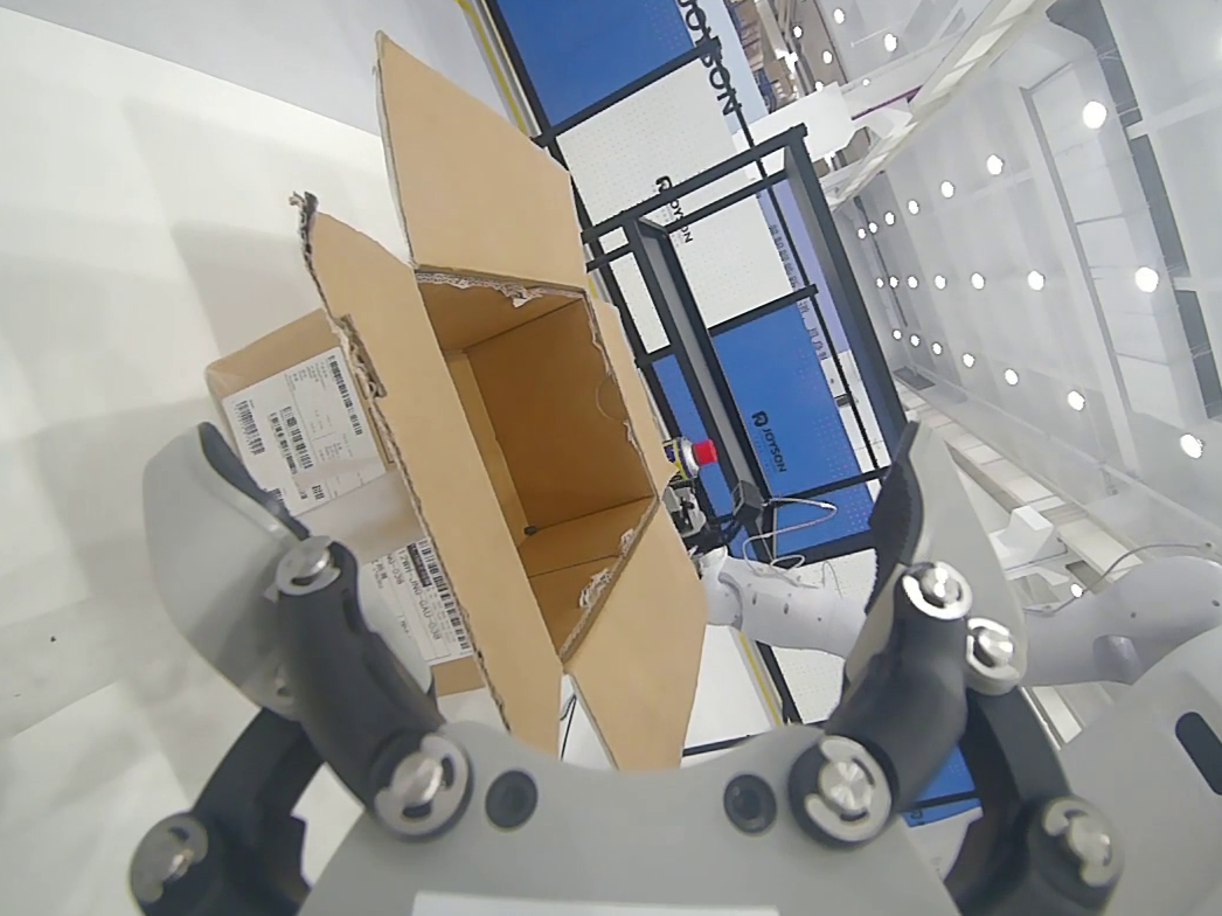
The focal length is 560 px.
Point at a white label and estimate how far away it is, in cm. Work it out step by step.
Position in the image: (299, 428)
Edge pixels: (278, 375), (334, 496)
Size in pixels = sqrt((334 - 278)^2 + (496 - 375)^2) = 133 px
Real size ≈ 7.7 cm
Distance = focal length * real size / size in pixels = 560 * 7.7 / 133 = 32.4 cm
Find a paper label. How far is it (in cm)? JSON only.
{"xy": [409, 577], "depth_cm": 28.4}
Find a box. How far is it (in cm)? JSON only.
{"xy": [502, 394], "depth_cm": 61.9}
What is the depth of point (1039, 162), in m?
4.444
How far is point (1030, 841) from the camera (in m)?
0.062
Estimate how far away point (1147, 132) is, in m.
3.821
